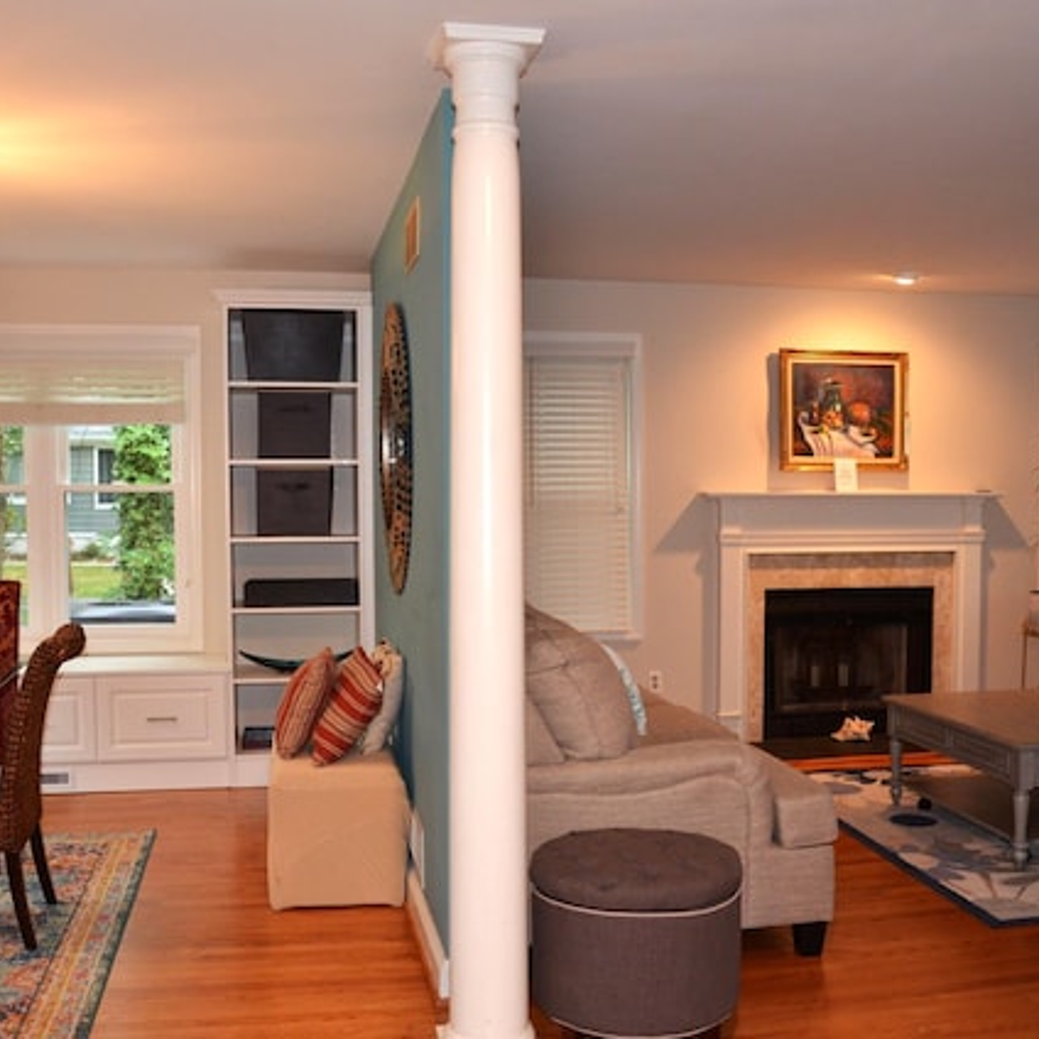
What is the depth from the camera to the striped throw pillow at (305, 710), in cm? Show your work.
Opposite edges: (326, 648), (280, 757)
Actual size across the view ≈ 41.2 cm
Size in the image = √((326 - 280)² + (757 - 648)²) = 118 px
Focal length ≈ 1220 px
Depth = focal length · actual size / size in the image = 1220 · 41.2 / 118 = 426.0 cm
